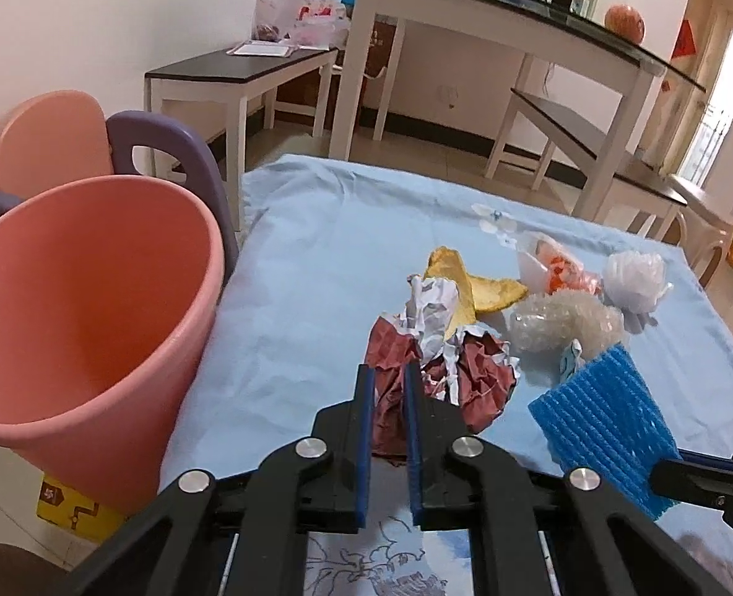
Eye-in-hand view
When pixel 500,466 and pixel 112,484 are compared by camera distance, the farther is pixel 112,484.
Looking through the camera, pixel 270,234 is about 268 mm away.
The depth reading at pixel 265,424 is 165 mm.
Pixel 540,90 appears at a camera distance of 1511 mm.
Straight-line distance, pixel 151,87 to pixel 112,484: 986 mm.
